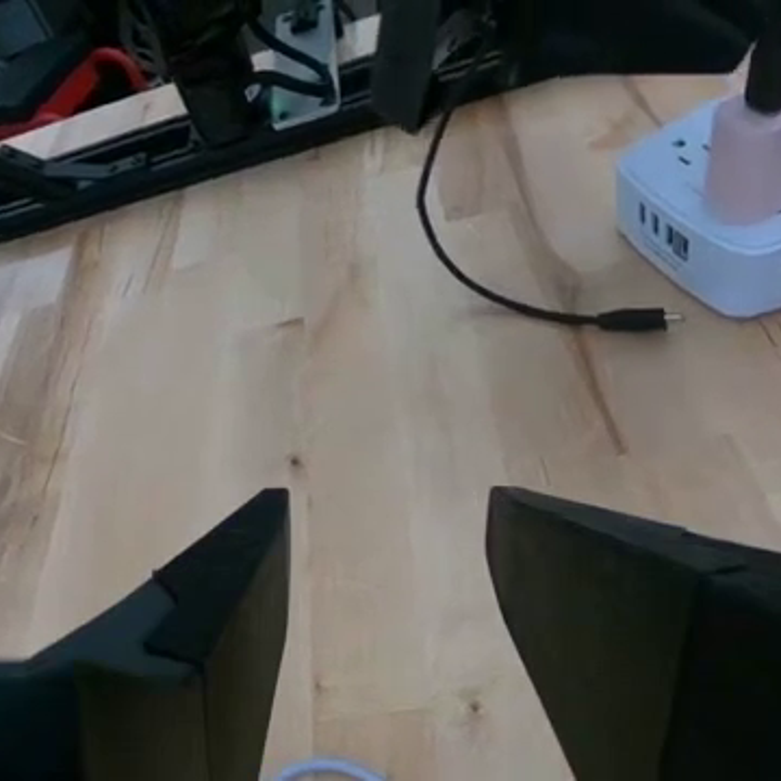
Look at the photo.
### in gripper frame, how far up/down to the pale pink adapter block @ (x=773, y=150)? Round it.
5 cm up

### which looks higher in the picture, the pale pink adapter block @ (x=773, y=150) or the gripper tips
The pale pink adapter block @ (x=773, y=150)

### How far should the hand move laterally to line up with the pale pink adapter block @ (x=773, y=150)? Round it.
16 cm right

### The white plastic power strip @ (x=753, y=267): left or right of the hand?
Right

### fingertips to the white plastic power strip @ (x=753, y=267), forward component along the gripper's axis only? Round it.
18 cm

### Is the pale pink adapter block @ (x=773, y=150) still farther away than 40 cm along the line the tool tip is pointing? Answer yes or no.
No

